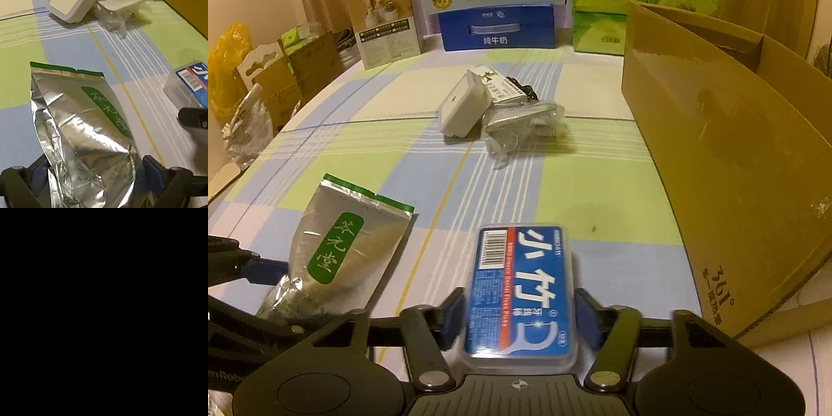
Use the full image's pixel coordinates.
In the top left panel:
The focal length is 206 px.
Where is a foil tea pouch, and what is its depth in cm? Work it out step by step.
Location: (82, 131)
Edges: (41, 146), (129, 128)
Apparent size = sqrt((129 - 41)^2 + (146 - 128)^2) = 90 px
True size ≈ 6.1 cm
Distance from the camera = focal length * true size / apparent size = 206 * 6.1 / 90 = 14.0 cm
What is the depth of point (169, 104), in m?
0.210
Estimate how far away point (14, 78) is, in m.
0.211
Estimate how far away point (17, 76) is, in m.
0.213
